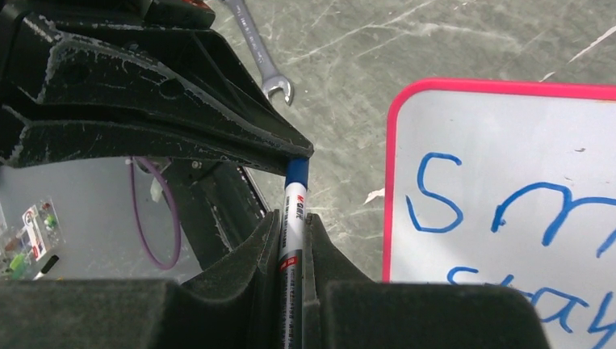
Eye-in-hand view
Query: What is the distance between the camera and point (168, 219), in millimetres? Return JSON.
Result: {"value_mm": 489}
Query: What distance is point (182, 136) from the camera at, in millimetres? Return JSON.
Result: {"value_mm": 146}
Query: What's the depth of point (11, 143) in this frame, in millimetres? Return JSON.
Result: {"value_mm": 105}
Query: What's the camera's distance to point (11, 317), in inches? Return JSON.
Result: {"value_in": 1.3}
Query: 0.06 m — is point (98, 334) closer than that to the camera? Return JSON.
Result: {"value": true}
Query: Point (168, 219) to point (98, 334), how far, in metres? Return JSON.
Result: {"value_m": 0.493}
